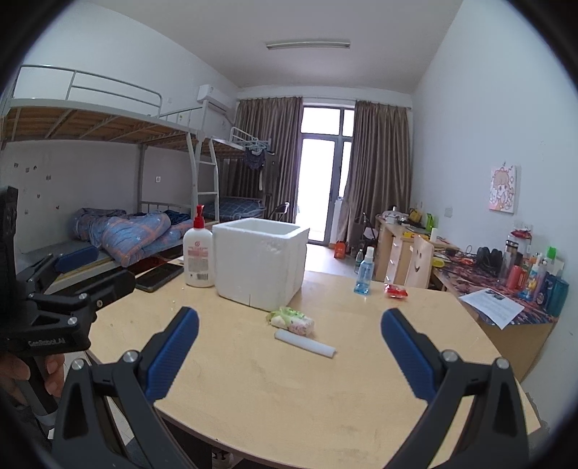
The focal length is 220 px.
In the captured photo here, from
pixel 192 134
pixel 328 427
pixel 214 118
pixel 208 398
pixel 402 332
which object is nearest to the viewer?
pixel 402 332

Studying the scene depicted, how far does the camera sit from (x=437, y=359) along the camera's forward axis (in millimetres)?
64

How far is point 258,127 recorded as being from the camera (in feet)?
12.229

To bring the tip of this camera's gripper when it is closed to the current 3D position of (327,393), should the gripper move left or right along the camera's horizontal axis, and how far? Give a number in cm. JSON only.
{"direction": "right", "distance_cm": 5.0}

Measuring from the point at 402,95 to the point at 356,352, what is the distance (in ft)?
14.280

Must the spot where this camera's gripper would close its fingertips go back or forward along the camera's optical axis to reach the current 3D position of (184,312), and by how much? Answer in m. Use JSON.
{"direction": "back", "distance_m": 0.032}

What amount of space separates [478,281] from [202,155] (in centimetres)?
384.4

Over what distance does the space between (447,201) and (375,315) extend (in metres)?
2.036

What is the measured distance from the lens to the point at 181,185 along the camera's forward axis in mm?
2990

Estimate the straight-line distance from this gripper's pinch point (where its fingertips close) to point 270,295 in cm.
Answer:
31.2

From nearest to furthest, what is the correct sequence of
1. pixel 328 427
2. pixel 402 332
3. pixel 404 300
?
pixel 402 332 → pixel 328 427 → pixel 404 300

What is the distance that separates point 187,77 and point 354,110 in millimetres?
2830

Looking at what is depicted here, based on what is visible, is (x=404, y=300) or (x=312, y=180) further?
(x=312, y=180)

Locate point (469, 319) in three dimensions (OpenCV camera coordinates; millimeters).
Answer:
(488, 199, 427)

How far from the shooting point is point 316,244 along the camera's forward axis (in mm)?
4034

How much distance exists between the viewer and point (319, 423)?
0.654 feet

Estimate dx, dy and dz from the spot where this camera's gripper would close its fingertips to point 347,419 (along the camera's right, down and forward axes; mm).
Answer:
(70, 177, 74)

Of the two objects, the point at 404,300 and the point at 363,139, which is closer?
the point at 404,300

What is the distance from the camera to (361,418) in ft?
0.667

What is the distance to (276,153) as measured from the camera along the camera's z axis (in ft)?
12.229

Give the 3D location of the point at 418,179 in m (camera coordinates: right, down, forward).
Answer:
(1.929, -0.997, 2.796)

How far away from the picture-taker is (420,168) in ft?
9.034

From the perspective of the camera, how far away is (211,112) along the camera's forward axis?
313.9cm

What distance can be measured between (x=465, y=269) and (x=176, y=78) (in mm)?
3796

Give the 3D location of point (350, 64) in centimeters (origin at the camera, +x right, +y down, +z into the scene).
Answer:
(94.2, -280.4, 247.0)

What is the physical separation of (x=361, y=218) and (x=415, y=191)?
3.302ft

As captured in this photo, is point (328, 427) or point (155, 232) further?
point (155, 232)
